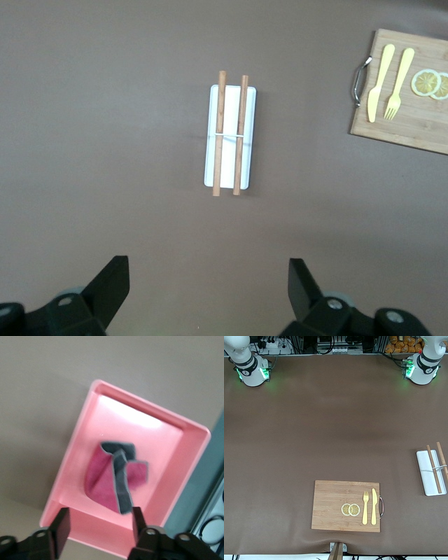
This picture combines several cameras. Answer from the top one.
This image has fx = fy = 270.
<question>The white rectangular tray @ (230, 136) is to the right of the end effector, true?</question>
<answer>Yep.</answer>
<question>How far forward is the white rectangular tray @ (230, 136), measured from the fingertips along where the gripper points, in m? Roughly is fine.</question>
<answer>Approx. 0.41 metres.</answer>
